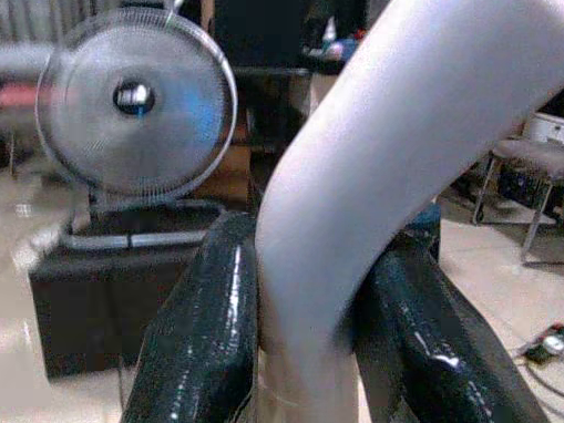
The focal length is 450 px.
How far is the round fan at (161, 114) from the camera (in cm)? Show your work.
Real span ~ 42.7 cm
Endpoints: (49, 59), (226, 147)
Apparent span = sqrt((226 - 49)**2 + (147 - 59)**2) = 198 px
Depth = focal length * real span / apparent span = 450 * 42.7 / 198 = 97.0 cm
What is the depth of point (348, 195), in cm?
6.8
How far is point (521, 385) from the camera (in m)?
0.060
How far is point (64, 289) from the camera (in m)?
0.918
